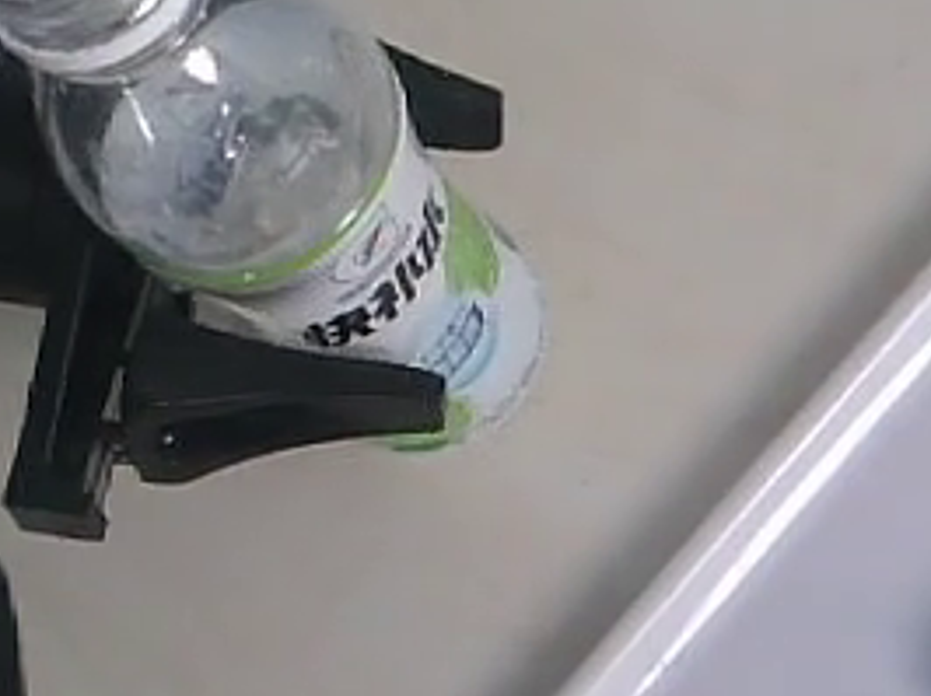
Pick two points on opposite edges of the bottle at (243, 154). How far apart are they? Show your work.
Physical size ≈ 5.6 cm
Opposite edges: (145, 262), (355, 33)
Apparent size = sqrt((355 - 145)^2 + (262 - 33)^2) = 311 px
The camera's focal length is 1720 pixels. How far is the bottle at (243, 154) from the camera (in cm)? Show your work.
Depth = focal length * physical size / apparent size = 1720 * 5.6 / 311 = 31.0 cm
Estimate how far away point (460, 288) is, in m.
0.378
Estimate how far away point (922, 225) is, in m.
0.478
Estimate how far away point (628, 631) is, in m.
0.444
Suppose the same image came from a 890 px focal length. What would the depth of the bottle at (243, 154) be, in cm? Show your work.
Depth = focal length * physical size / apparent size = 890 * 5.6 / 311 = 16.0 cm
